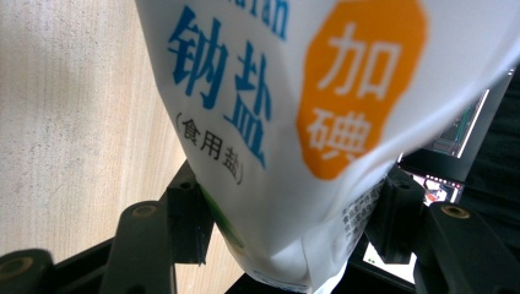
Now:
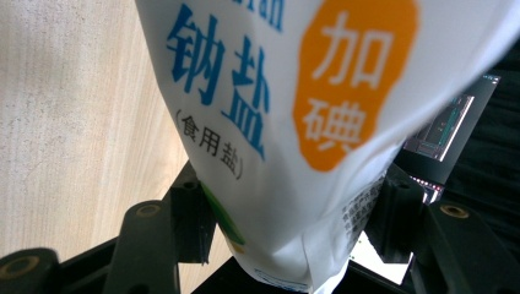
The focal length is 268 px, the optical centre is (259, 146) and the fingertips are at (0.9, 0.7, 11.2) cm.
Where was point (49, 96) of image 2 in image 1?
[67, 120]
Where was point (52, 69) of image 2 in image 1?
[68, 93]
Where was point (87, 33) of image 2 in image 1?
[101, 56]
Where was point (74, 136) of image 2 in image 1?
[91, 157]
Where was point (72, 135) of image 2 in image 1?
[90, 156]
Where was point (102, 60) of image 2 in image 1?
[115, 81]
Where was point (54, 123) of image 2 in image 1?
[72, 145]
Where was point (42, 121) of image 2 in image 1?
[61, 145]
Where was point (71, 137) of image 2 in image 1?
[89, 158]
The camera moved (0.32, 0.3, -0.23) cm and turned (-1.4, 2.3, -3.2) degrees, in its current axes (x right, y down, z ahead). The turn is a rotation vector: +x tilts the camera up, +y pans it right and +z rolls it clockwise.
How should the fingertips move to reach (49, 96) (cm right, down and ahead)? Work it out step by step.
In image 1: (67, 120)
Lens distortion: small
Corrected for the turn = (67, 120) rotated by (1.4, -2.3, 3.2) degrees = (52, 101)
Shift in y = 101 - 96 = 5 px, too small to triangulate
Depth by eye ≈ 14.3 cm
Right of the camera = (x - centre x) · depth / focal length = (49 - 259) · 14.3 / 268 = -11.2 cm
Down from the camera = (y - centre y) · depth / focal length = (96 - 146) · 14.3 / 268 = -2.7 cm
Offset = (right, down, depth) - fingertips = (-11.2, -2.7, 14.3) - (0.9, 0.7, 11.2) = (-12.1, -3.4, 3.1) cm
If I closed now, would that point be between the fingertips? no
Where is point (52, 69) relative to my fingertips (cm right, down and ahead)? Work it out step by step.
In image 1: (68, 93)
Lens distortion: small
Corrected for the turn = (68, 93) rotated by (1.4, -2.3, 3.2) degrees = (54, 73)
Shift in y = 73 - 69 = 4 px, too small to triangulate
Depth by eye ≈ 13.9 cm
Right of the camera ≈ -10.9 cm
Down from the camera ≈ -4.1 cm
Offset = (right, down, depth) - fingertips = (-10.9, -4.1, 13.9) - (0.9, 0.7, 11.2) = (-11.8, -4.8, 2.7) cm
If I closed now, would that point be between the fingertips? no
